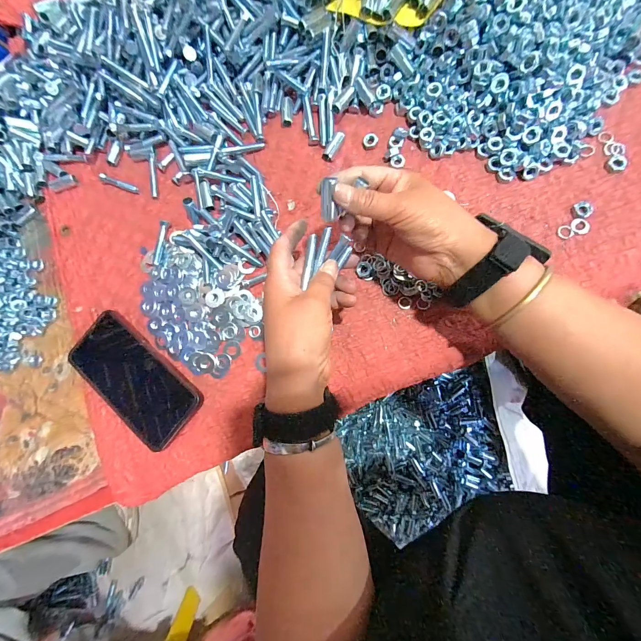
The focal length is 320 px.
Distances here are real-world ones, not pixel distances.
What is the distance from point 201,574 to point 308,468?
77.9 centimetres

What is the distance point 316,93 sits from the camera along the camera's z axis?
0.39 meters

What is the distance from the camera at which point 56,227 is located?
42.3 cm

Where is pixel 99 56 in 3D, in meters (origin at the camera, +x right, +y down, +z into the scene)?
(-0.264, -0.316, 0.379)

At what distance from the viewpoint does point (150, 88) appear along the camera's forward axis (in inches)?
15.58

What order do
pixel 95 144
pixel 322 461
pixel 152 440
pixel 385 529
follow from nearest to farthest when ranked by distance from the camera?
pixel 322 461, pixel 152 440, pixel 95 144, pixel 385 529

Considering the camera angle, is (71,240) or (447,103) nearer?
(447,103)

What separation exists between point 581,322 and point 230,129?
1.385 feet

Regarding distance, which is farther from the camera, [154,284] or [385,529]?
[385,529]

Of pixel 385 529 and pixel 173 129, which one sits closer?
pixel 173 129

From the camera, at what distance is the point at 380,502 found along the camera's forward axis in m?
0.70

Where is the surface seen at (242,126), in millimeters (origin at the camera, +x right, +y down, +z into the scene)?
(-100, -247, 404)

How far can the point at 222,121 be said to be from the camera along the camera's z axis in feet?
1.32

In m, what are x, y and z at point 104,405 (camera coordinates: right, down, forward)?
(-0.251, 0.099, 0.368)

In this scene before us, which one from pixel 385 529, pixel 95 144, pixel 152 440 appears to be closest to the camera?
pixel 152 440

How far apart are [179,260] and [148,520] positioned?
759 millimetres

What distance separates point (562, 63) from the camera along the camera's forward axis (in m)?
0.31

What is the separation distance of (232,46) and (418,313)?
0.40 metres

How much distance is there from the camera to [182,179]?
1.340 ft

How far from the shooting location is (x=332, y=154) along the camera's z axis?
0.38 m

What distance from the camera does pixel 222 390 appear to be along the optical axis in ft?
1.17

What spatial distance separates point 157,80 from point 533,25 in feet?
1.37

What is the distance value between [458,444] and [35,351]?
2.368ft
